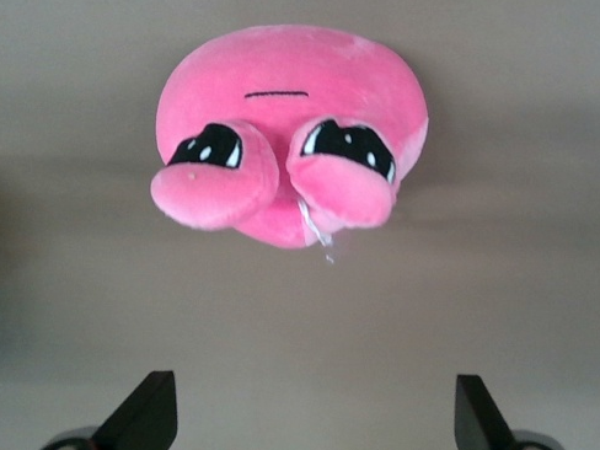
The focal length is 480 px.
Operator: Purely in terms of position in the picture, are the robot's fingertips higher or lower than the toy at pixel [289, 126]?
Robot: lower
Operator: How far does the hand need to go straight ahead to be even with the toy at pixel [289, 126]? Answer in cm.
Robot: 10.4
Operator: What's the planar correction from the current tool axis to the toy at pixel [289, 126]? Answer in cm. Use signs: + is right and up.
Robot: -2.2, 9.5
